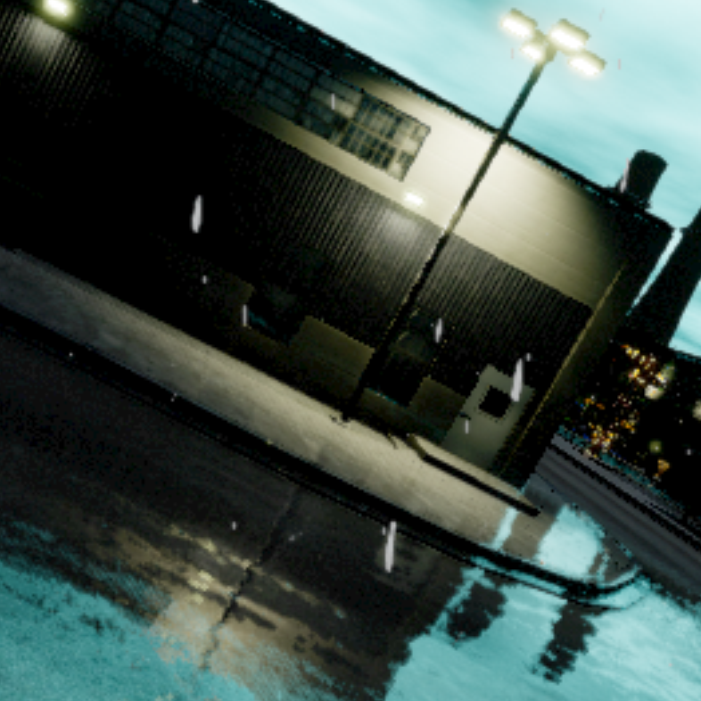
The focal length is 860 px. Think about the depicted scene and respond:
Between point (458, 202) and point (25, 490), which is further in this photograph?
point (458, 202)

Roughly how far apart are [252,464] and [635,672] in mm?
6685

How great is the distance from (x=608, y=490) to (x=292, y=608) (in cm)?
4056

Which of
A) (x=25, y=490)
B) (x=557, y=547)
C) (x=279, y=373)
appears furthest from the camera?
(x=279, y=373)

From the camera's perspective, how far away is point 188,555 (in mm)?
8375

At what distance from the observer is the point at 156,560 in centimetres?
783

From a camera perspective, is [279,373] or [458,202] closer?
[458,202]

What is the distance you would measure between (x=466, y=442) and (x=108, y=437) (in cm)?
1426

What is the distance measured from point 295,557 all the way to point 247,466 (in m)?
2.90

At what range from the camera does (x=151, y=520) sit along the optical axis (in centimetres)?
867

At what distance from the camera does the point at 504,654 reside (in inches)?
437

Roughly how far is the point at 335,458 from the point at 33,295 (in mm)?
6181

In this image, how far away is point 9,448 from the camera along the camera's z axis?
8.34 metres

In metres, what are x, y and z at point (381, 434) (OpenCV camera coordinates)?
(0.65, 2.21, 22.62)

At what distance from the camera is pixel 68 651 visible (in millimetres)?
5640

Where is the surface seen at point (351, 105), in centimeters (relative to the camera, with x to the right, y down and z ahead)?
(-11, -607, 2151)

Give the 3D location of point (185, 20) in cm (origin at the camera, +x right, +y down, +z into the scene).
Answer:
(-412, -806, 2059)

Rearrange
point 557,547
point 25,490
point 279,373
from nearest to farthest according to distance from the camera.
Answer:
point 25,490 → point 557,547 → point 279,373

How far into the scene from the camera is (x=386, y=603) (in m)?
10.4

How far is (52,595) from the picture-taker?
6192 millimetres

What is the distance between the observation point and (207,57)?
68.2 feet

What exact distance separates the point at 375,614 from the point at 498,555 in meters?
6.15
